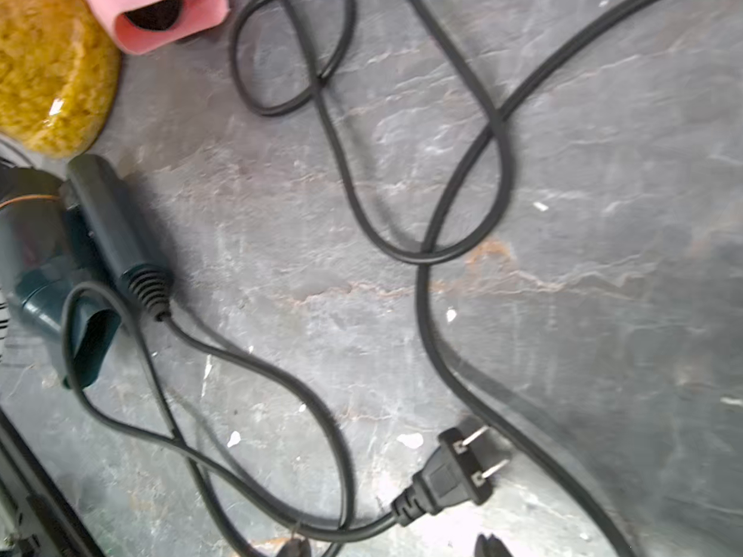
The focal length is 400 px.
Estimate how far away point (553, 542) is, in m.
0.14
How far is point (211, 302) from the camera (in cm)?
25.2
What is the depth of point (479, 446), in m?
0.16
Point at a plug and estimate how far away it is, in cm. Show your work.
Location: (450, 482)
Edges: (425, 463), (482, 502)
Size in the image = sqrt((482 - 425)**2 + (502 - 463)**2) = 69 px
Actual size ~ 2.5 cm
Distance from the camera = focal length * actual size / size in the image = 400 * 2.5 / 69 = 14.5 cm
